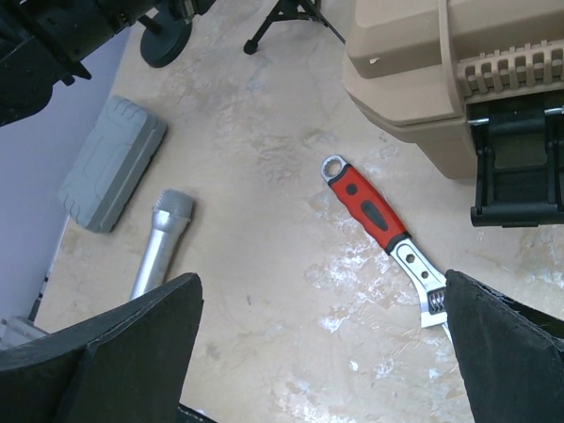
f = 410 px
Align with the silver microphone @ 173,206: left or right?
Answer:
left
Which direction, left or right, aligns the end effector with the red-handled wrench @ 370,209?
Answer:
right
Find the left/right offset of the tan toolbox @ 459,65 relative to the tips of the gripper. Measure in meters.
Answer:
0.070 m right
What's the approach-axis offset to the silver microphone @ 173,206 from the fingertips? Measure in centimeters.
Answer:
about 30.1 cm
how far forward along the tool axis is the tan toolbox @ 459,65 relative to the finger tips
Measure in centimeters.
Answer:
about 11.7 cm
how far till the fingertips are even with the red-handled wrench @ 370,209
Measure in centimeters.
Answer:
about 21.6 cm
